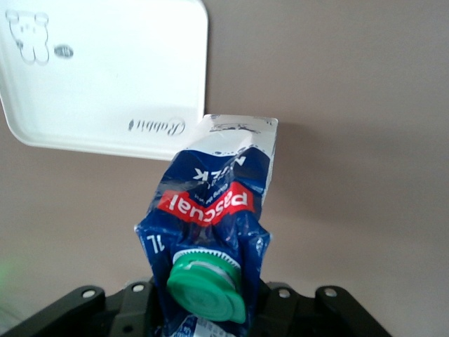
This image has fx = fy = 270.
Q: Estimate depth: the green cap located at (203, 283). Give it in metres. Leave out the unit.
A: 0.105
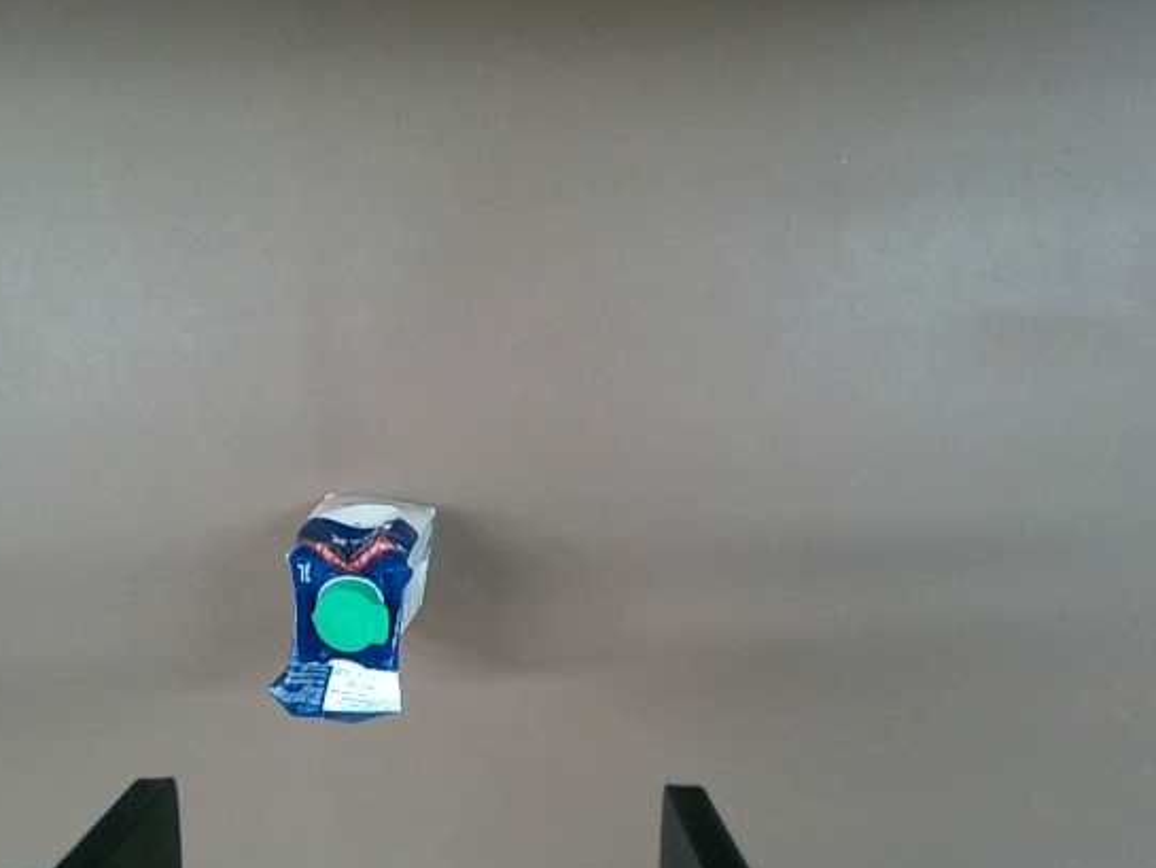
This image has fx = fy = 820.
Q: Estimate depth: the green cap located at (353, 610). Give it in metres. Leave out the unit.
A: 0.370
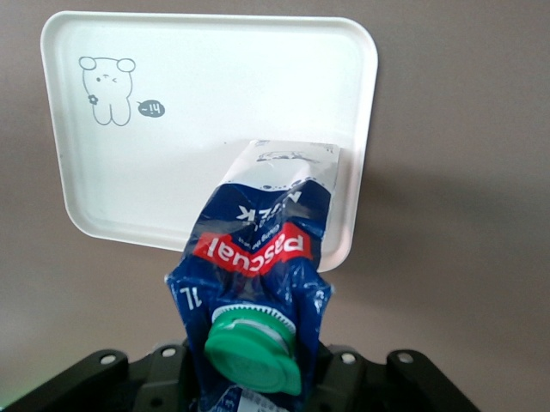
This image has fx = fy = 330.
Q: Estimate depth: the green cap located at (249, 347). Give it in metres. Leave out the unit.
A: 0.108
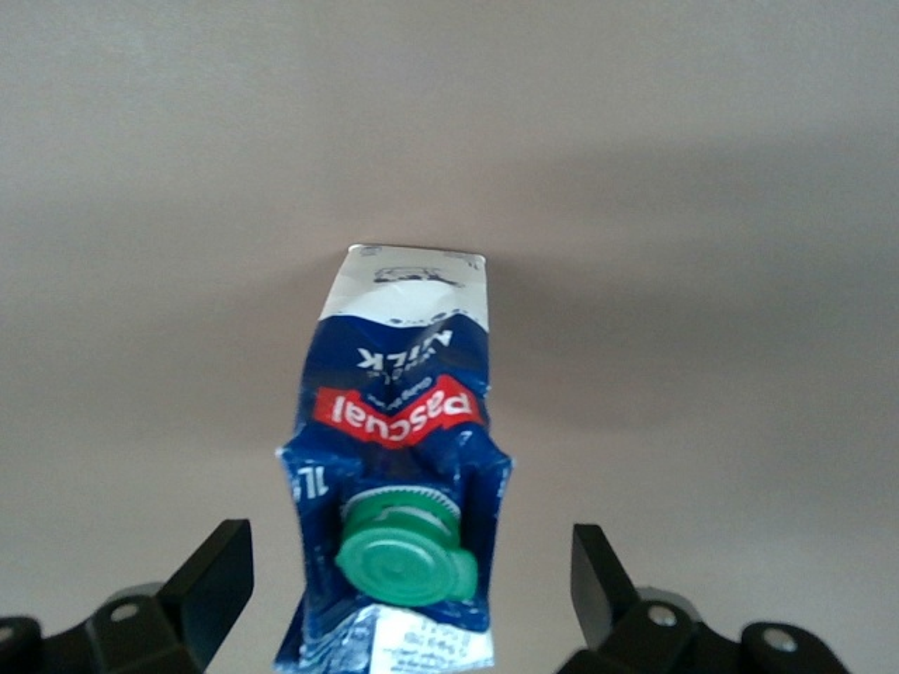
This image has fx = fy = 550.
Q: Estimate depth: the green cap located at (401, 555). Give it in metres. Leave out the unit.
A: 0.130
